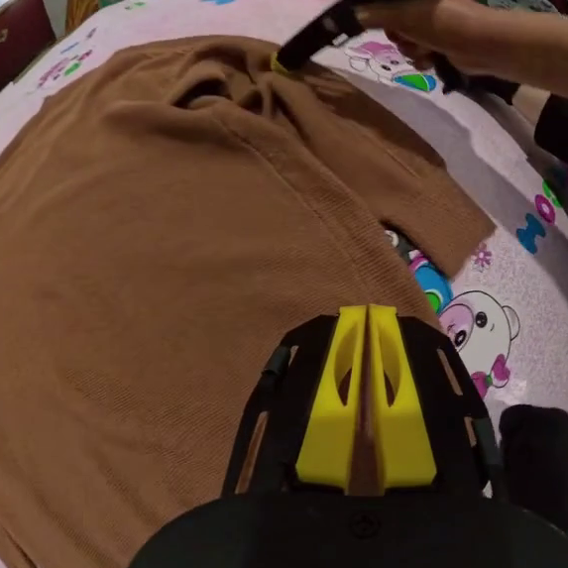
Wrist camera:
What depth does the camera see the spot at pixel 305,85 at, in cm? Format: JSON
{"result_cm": 25.1}
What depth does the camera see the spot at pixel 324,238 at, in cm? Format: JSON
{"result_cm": 20.7}
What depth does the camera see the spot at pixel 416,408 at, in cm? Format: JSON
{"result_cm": 6.8}
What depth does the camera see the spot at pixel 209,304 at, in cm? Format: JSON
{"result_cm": 19.6}
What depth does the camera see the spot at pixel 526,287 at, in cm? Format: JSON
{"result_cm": 20.4}
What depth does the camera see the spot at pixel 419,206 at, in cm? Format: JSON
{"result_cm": 21.7}
